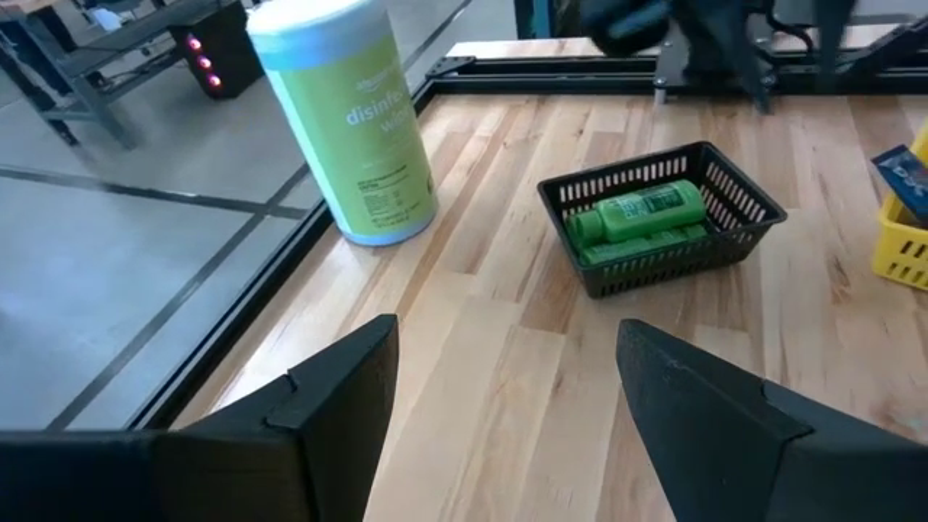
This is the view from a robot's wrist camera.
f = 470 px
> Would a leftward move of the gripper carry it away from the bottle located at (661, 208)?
Yes
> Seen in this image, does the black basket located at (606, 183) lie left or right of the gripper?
Right
